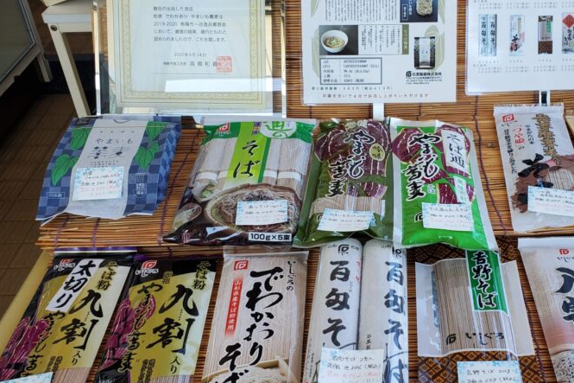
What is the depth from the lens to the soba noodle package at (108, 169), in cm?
77.1
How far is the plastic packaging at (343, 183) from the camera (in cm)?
76.4
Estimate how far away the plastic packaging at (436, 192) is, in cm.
76.7
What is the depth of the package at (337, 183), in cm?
76.4
